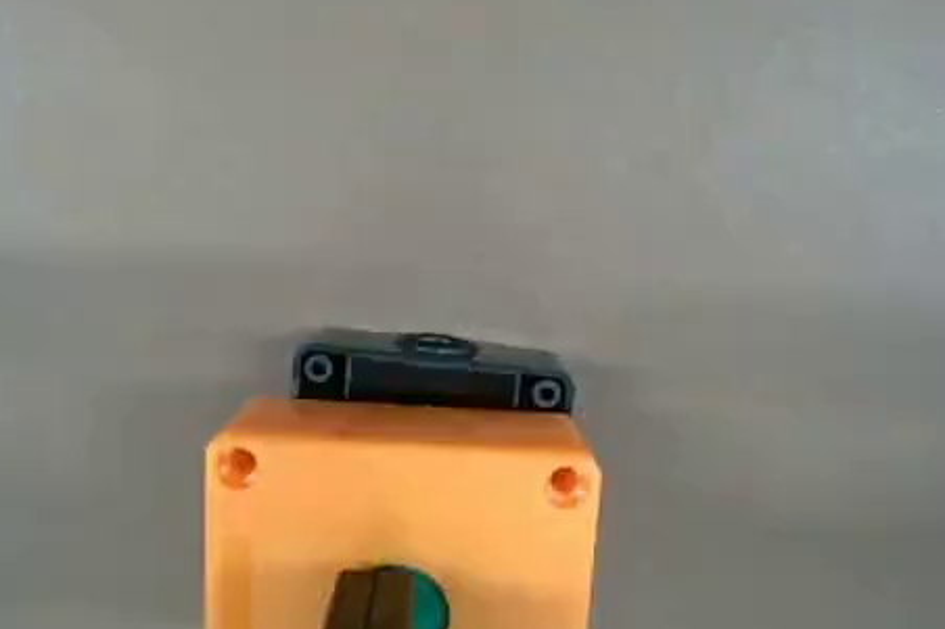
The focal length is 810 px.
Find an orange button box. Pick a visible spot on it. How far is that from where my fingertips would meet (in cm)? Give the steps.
Where the fingertips would meet: pixel (378, 615), depth ≈ 15.6 cm
Orange button box: pixel (400, 542), depth ≈ 15.9 cm
Forward = object depth - fingertip depth = 15.9 - 15.6 = 0.3 cm
Right of the fingertips ≈ 0.4 cm
Down from the fingertips ≈ -1.3 cm
Distance = √(forward² + right² + down²) = √(0.3² + 0.4² + (-1.3)²) = 1.4 cm
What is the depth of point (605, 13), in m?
0.214
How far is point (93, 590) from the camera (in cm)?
24.5
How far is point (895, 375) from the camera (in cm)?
22.6
